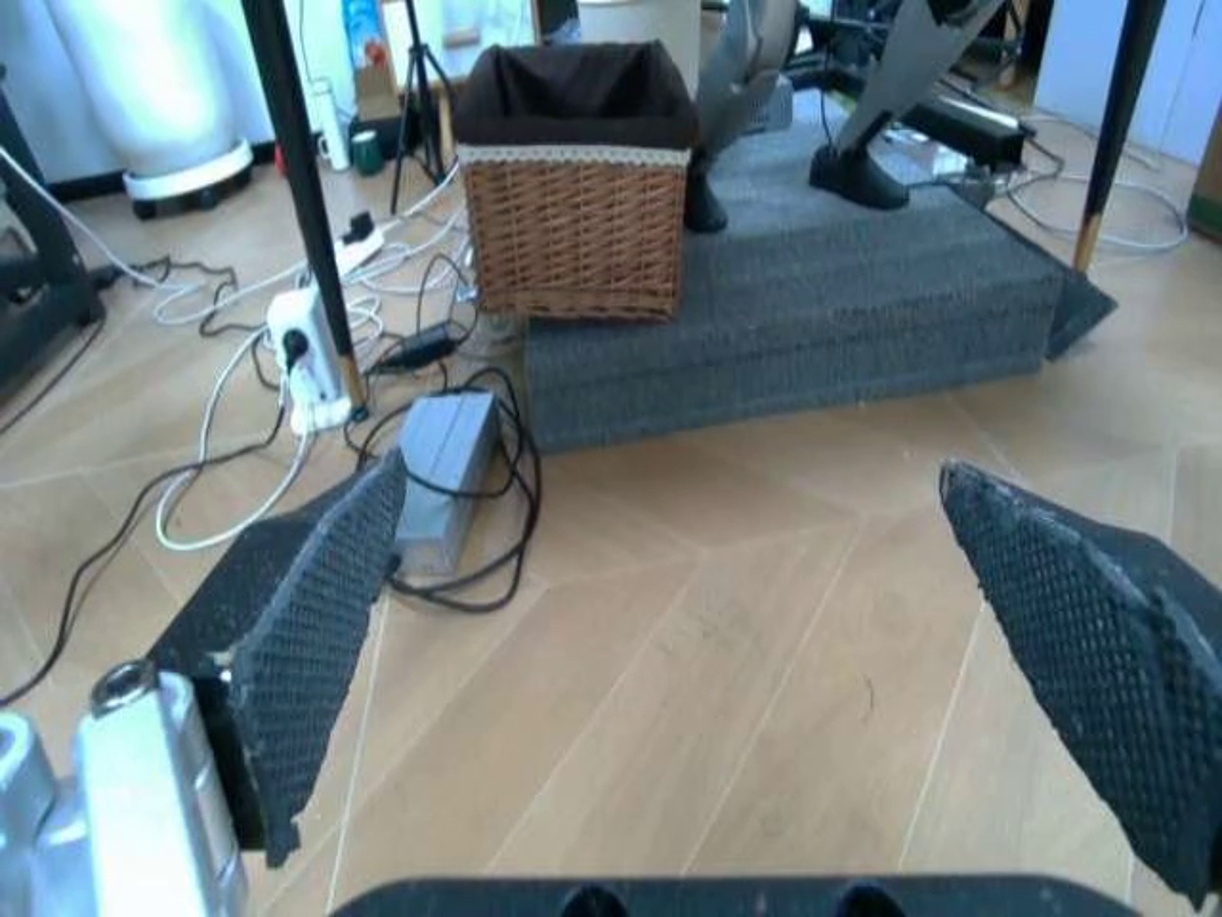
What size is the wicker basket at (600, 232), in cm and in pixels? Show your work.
Real size ≈ 28.9 cm
Edge pixels: (472, 232), (680, 232)
Size in the image = 680 - 472 = 208 px
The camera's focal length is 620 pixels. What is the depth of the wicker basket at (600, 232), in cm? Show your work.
Distance from the camera = focal length · real size / size in the image = 620 · 28.9 / 208 = 86.1 cm
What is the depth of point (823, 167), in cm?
119.1
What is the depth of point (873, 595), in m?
0.70
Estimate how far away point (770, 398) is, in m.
0.92
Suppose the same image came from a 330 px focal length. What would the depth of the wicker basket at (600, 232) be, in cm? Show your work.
Distance from the camera = focal length · real size / size in the image = 330 · 28.9 / 208 = 45.9 cm
